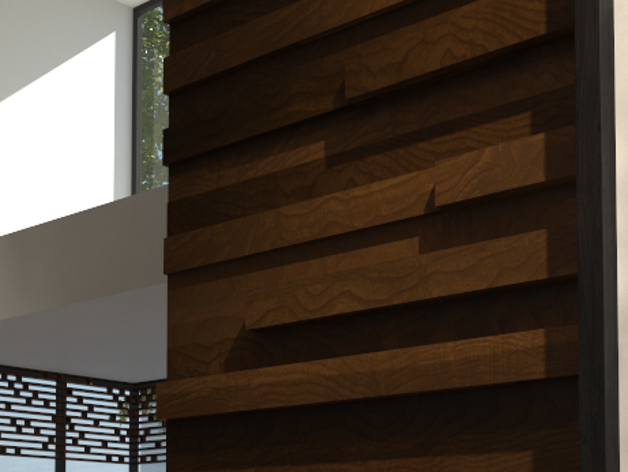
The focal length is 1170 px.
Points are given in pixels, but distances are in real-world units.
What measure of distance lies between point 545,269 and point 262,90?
0.48 metres

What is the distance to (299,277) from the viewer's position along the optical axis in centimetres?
137

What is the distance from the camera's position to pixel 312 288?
4.34ft

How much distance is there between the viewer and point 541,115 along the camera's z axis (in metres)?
1.20

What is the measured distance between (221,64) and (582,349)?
2.13 ft

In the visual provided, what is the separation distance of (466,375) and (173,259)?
0.48 metres

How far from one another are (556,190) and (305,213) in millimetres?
312

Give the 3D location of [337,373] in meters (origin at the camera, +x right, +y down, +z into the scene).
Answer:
(0.03, 0.15, 1.28)

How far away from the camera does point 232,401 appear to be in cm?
137

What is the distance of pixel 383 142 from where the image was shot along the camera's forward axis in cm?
132

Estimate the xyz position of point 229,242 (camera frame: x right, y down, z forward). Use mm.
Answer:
(-102, 8, 1443)

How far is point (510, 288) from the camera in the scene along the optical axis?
1.18 metres

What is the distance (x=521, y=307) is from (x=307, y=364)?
0.26 m

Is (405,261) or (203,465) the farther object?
(203,465)

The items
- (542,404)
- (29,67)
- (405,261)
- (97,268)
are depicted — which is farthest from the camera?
(29,67)

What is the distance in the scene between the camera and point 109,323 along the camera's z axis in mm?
6959

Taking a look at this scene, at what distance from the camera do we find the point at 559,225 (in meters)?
1.16

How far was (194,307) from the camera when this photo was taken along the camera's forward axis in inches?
58.0

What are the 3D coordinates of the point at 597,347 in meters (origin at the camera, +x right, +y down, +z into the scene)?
(0.25, 0.10, 1.04)

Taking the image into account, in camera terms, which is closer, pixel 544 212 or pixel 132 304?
pixel 544 212

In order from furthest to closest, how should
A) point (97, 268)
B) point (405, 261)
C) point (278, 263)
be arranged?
point (97, 268)
point (278, 263)
point (405, 261)

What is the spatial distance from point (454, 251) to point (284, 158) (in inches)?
11.6

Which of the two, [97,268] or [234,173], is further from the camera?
[97,268]
